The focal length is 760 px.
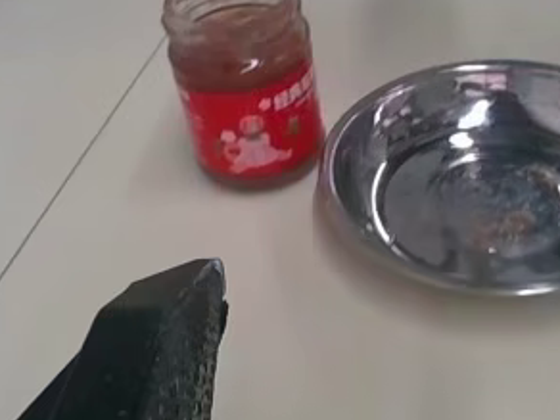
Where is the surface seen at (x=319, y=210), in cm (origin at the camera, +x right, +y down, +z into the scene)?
(1.7, 0.0, 31.5)

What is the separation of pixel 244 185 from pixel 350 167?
53 mm

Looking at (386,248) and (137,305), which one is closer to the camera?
(137,305)

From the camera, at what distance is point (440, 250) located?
0.924 feet

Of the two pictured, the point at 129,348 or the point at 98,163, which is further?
the point at 98,163

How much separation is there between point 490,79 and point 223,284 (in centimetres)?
25.2

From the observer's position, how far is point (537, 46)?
385mm

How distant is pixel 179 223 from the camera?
12.74 inches

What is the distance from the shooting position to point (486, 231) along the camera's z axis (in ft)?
0.936

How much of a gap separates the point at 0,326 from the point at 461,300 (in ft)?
0.561

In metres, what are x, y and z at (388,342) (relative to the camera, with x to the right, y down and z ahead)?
(0.037, 0.046, 0.258)

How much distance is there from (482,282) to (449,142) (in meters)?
0.091

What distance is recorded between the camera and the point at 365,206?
0.294 m

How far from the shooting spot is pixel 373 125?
0.317 m

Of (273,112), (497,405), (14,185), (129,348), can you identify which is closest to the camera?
(129,348)

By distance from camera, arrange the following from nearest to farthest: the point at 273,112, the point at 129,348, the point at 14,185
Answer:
1. the point at 129,348
2. the point at 273,112
3. the point at 14,185

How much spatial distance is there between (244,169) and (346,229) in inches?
2.46

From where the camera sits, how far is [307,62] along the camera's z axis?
304 mm

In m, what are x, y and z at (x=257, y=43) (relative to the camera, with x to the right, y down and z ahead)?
(-0.008, -0.061, 0.285)

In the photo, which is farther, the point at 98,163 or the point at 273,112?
the point at 98,163

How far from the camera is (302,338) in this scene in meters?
0.264

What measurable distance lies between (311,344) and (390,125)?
0.106m

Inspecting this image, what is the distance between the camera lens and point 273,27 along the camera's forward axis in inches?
11.23
